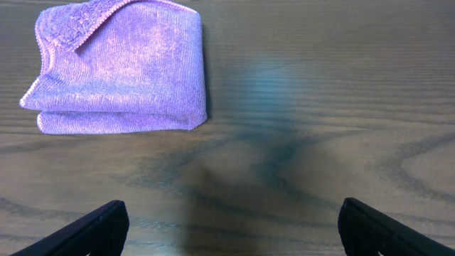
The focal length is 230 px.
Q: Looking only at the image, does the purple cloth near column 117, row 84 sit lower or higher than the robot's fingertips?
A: In the image, the purple cloth near column 117, row 84 appears higher than the robot's fingertips.
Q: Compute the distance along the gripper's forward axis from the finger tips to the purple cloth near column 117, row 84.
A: Estimated 0.122 metres.
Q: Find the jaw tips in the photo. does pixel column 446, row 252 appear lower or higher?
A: Pixel column 446, row 252 is lower in the photo.
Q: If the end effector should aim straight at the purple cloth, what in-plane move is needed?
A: The move is 0.095 metres left and 0.019 metres up.
